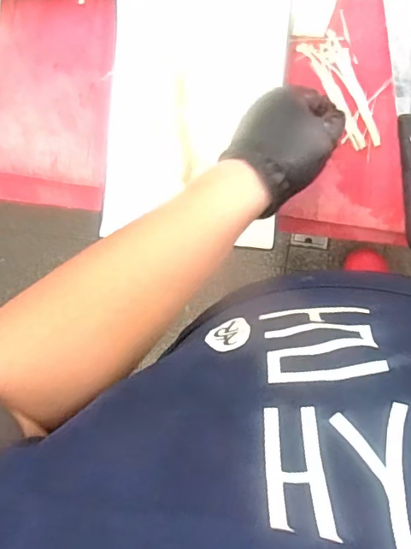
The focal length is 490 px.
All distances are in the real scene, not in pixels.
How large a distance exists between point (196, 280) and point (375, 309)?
0.13m

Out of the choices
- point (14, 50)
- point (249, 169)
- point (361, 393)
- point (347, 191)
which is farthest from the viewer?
point (14, 50)

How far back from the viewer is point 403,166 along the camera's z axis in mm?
449

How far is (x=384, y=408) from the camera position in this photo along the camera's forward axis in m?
0.26

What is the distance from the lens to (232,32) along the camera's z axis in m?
0.49

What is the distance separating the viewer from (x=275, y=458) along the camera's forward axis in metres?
0.24

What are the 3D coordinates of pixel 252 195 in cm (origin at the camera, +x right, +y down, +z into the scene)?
(3.3, -5.5, 33.6)

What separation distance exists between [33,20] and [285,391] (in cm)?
47.9

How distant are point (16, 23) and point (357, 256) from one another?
3.124ft

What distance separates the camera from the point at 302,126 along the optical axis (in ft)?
1.16

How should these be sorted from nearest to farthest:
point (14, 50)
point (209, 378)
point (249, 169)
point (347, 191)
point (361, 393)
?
point (361, 393), point (209, 378), point (249, 169), point (347, 191), point (14, 50)

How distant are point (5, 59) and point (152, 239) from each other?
0.35 m

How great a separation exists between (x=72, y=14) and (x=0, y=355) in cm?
38.7

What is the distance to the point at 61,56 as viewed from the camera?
534mm

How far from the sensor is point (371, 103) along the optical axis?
0.46 metres

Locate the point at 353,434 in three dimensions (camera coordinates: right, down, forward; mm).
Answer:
(75, 79, 252)

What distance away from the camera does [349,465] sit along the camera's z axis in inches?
9.35

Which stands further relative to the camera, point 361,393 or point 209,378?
point 209,378

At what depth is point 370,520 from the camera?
21.4cm

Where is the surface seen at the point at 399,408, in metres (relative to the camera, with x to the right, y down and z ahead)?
(0.100, 0.068, 0.254)

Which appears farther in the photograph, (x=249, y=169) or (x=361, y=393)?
(x=249, y=169)

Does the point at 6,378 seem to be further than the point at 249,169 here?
No

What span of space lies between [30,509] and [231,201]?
20.8 cm
